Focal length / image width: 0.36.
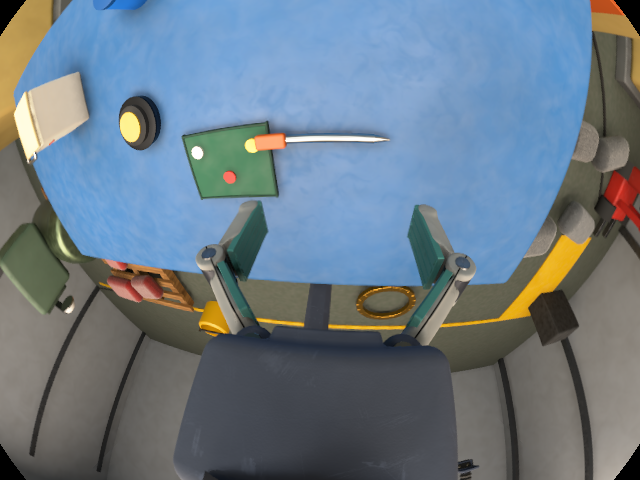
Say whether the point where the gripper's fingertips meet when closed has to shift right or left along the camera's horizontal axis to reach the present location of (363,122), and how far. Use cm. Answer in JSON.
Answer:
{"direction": "right", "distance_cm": 4.9}

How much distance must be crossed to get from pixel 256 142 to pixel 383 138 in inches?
6.96

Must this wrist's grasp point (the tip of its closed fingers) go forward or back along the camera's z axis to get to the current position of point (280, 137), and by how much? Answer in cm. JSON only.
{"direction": "forward", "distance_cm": 15.2}

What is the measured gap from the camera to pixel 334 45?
0.702 feet

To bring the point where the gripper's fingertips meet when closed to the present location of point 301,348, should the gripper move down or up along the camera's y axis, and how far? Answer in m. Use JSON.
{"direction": "down", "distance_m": 0.040}

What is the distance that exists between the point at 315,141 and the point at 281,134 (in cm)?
4.8

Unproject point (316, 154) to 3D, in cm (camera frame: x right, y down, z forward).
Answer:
(-0.5, -12.6, 32.2)

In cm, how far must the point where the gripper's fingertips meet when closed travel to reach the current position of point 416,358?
9.7

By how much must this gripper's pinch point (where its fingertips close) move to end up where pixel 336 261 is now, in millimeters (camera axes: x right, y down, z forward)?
(24, 56, 332)

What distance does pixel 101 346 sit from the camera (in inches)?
111.06

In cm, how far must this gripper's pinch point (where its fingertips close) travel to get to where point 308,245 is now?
31.2

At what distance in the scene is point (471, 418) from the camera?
2.848 metres

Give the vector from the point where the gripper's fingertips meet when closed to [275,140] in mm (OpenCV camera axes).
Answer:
(-72, -125, 155)

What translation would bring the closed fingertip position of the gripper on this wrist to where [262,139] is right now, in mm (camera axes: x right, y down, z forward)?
(-90, -128, 155)

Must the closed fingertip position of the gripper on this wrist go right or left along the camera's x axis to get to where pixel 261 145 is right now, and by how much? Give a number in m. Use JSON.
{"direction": "left", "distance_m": 0.093}

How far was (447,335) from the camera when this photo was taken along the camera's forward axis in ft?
8.075

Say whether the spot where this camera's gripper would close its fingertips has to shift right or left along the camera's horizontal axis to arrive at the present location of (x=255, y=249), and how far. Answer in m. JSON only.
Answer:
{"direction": "left", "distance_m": 0.048}

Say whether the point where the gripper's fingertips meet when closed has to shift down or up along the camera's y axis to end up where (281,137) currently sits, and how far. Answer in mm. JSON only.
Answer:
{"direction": "up", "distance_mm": 127}

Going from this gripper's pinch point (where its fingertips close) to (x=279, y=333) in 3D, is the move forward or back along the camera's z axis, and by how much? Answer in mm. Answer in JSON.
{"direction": "back", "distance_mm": 74}
